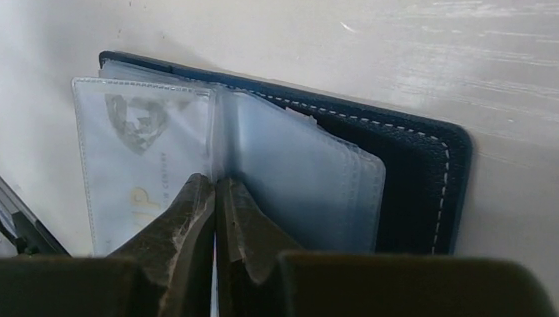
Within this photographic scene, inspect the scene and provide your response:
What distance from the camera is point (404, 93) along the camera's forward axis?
0.101 metres

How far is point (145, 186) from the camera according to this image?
0.499ft

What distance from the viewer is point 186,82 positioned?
0.150 m

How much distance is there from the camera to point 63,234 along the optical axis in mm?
351

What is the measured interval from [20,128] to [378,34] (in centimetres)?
35.9

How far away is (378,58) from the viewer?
0.103m

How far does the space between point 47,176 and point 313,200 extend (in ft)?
0.966

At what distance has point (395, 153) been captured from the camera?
104 millimetres

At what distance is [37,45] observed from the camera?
0.867 ft

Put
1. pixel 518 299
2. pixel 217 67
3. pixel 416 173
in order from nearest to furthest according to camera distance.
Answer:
1. pixel 518 299
2. pixel 416 173
3. pixel 217 67

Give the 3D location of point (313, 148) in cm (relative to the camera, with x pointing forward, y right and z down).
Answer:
(11.6, 0.9, -0.3)

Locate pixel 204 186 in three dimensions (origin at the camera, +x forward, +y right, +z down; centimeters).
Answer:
(12.9, -2.3, 0.8)

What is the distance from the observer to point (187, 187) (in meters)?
0.124

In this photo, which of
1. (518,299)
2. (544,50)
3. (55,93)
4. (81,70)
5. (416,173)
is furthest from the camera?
(55,93)

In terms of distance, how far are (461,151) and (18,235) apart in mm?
486

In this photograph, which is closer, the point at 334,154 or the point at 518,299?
the point at 518,299

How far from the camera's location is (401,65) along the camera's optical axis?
0.100 metres

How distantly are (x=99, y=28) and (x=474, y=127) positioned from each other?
0.562 ft

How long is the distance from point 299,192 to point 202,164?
0.038 meters

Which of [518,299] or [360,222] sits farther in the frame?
[360,222]

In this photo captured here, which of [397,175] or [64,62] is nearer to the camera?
[397,175]

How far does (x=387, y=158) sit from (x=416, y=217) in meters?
0.015

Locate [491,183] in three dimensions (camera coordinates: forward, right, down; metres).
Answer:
(0.095, 0.043, 0.005)
